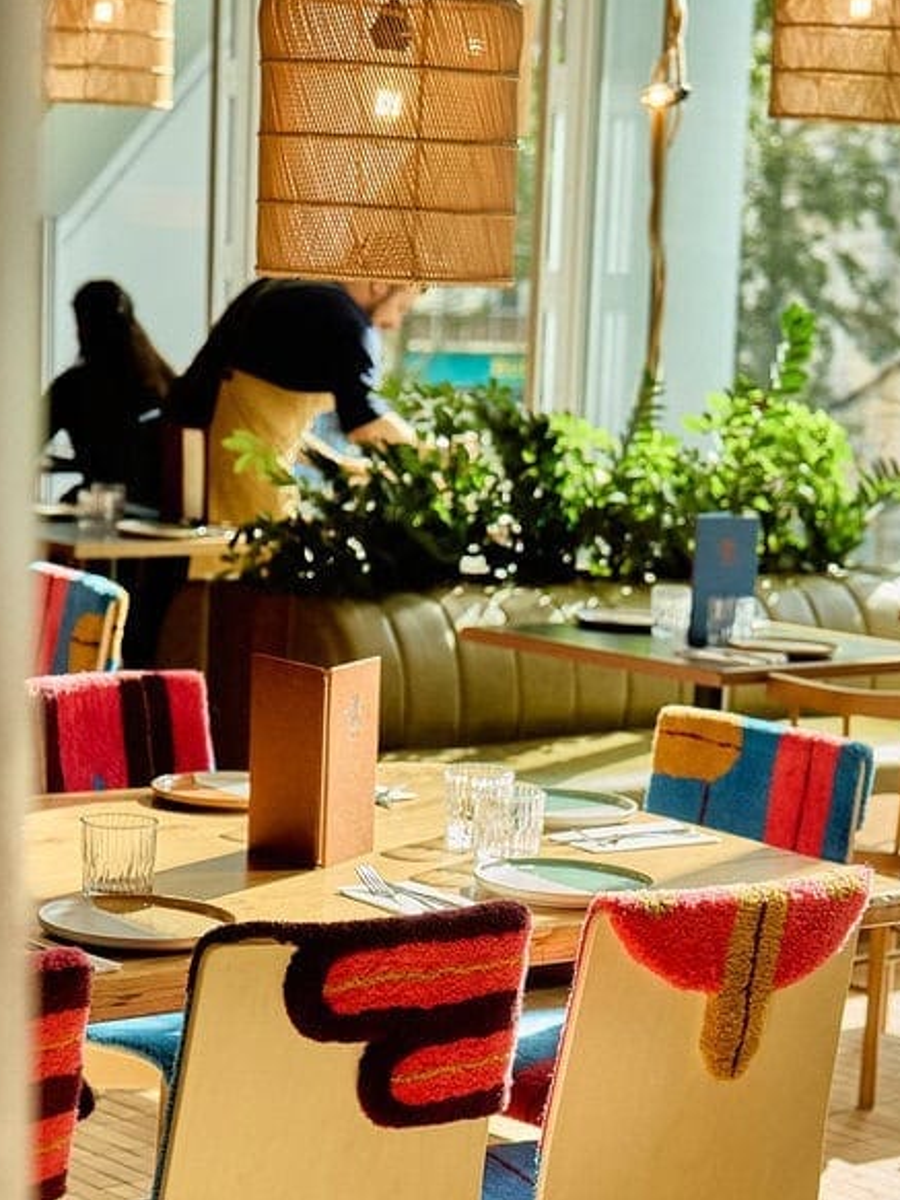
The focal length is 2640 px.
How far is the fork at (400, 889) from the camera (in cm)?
332.4
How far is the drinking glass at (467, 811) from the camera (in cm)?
358.8
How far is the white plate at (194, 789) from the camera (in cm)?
380.7
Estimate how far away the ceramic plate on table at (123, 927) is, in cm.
307.4
